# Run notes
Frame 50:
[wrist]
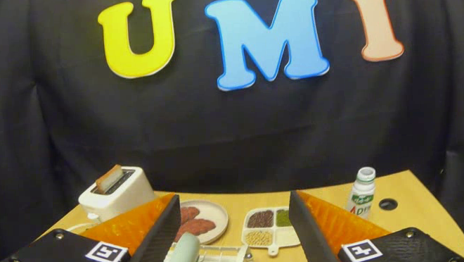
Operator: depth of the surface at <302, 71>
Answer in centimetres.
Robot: 62.3 cm.
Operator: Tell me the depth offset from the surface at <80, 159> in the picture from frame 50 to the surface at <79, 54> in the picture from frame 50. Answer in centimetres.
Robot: -15.8 cm.
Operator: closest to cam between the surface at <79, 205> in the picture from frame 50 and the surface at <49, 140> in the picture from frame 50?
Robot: The surface at <79, 205> in the picture from frame 50.
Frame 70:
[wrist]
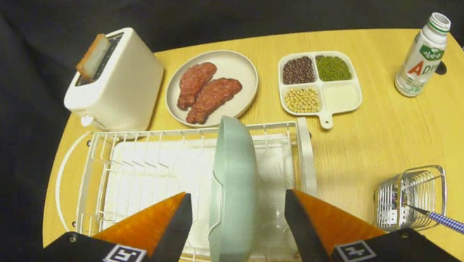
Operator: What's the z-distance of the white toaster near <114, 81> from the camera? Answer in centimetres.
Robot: 36.2 cm.
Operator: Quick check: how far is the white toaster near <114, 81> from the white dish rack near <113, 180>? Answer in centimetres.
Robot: 22.2 cm.
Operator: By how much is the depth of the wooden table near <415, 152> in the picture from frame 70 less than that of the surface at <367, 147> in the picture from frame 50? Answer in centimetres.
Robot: 38.7 cm.
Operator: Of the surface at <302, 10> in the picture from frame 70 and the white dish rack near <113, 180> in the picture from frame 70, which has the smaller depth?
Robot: The white dish rack near <113, 180> in the picture from frame 70.
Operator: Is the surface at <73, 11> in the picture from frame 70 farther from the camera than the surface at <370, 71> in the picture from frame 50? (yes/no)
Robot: No.
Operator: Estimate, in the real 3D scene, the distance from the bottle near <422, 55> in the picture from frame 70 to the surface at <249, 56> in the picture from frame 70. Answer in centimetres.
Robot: 37.0 cm.
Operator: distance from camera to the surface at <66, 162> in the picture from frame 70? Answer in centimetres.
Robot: 49.2 cm.
